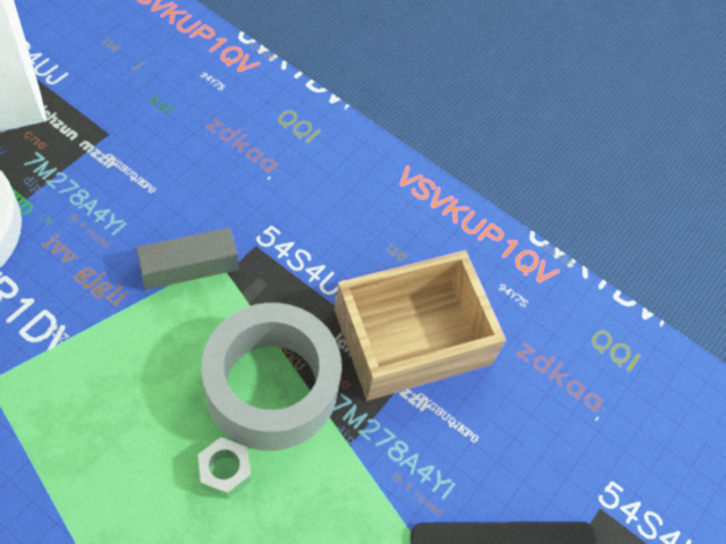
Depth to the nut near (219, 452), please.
68.6 cm.
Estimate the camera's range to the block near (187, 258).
75.0 cm.
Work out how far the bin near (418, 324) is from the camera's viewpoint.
77.2 cm.
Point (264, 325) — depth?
71.4 cm.
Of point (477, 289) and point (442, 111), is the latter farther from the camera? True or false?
True.
